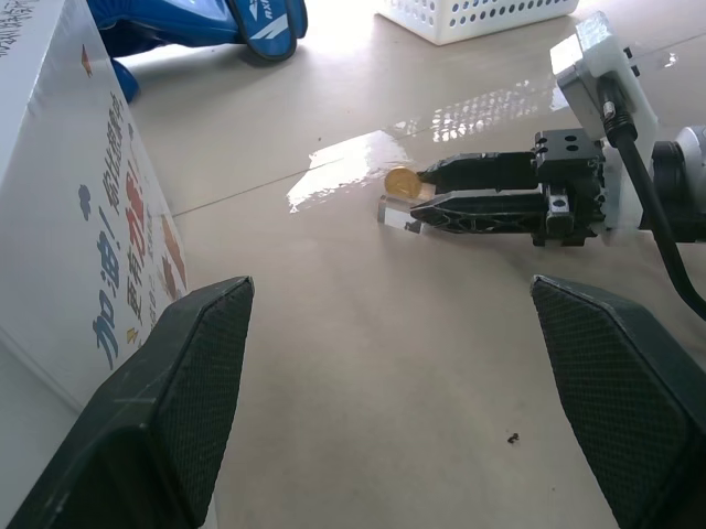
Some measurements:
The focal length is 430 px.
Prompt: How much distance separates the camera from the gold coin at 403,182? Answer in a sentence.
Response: The camera sees the gold coin at 403,182 at a depth of 285 millimeters.

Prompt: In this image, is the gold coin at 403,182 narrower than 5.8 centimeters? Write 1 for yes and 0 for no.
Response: 1

